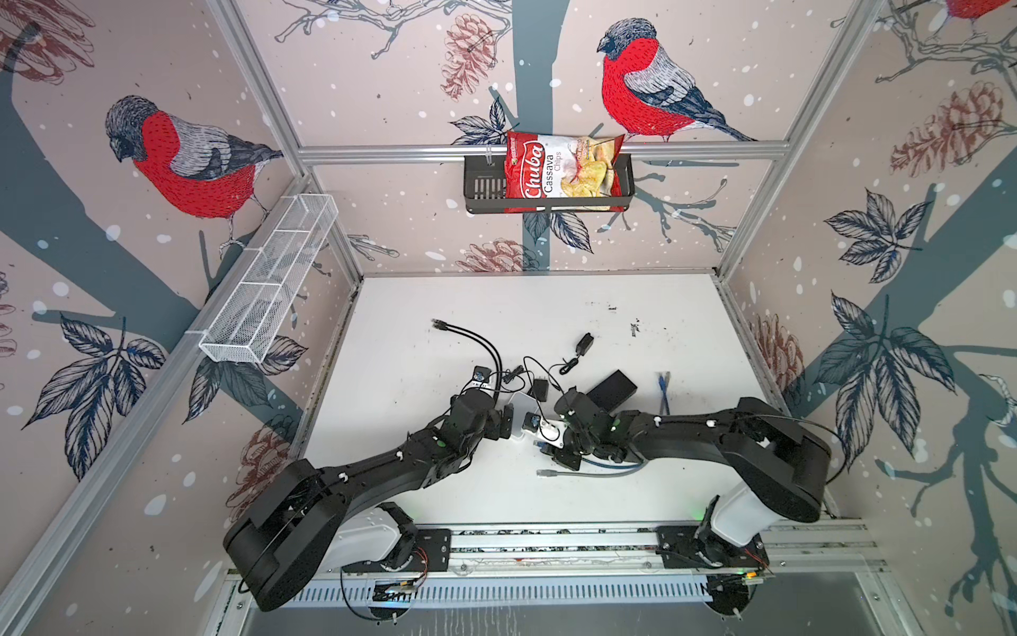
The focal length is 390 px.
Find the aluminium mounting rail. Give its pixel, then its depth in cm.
(610, 555), 74.1 cm
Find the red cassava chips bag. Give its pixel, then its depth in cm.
(537, 166), 90.5 cm
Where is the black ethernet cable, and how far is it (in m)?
(438, 324), 1.110 m
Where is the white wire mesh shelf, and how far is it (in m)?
(242, 329), 0.714 m
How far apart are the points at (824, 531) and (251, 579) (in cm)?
98.6
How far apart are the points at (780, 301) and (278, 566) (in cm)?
127.7
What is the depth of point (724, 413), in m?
0.519
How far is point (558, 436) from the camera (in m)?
0.763
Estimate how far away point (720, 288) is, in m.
1.249
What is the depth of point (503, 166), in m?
0.917
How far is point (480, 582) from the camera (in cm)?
71.5
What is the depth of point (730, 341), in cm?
108.9
